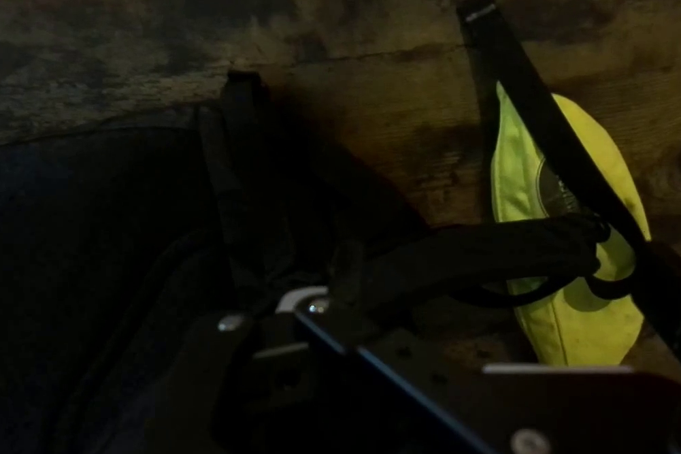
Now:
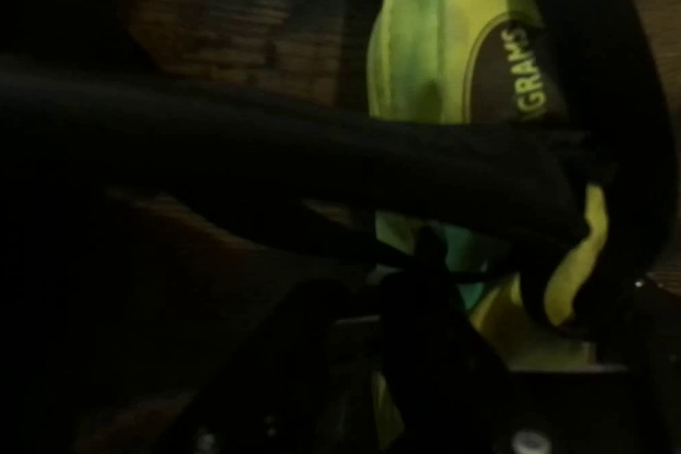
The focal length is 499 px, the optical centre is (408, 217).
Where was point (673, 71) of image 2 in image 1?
[674, 134]
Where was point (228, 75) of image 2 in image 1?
[435, 193]
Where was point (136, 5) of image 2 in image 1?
[387, 170]
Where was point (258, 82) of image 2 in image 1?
[449, 193]
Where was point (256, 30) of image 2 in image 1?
[445, 168]
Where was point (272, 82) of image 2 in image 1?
[456, 191]
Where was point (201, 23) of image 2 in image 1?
[418, 171]
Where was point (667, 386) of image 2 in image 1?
on the gripper
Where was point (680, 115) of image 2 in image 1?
out of view
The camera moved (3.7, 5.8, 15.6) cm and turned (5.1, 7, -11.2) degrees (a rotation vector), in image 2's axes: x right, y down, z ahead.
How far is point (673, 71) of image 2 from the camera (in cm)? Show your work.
Match in image 1: (674, 134)
Lens distortion: small
Without the rotation = (674, 134) rotated by (-5.1, -7, 11.2) degrees = (605, 226)
Disparity in y = 226 - 71 = 155 px
Pixels from centre = 226 - 217 = 9 px
Depth = (focal length * move down - pixels from centre * move ahead) / disparity = (499 * 5.8 - 9 * 15.6) / 155 = (2894.2 - 140.4) / 155 = 2753.8 / 155 = 17.8 cm
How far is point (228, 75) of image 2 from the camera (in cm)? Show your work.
Match in image 1: (435, 193)
Lens distortion: small
Without the rotation = (435, 193) rotated by (-5.1, -7, 11.2) degrees = (374, 237)
Disparity in y = 237 - 75 = 162 px
Pixels from centre = 237 - 217 = 20 px
Depth = (focal length * move down - pixels from centre * move ahead) / disparity = (499 * 5.8 - 20 * 15.6) / 162 = (2894.2 - 312) / 162 = 2582.2 / 162 = 15.9 cm
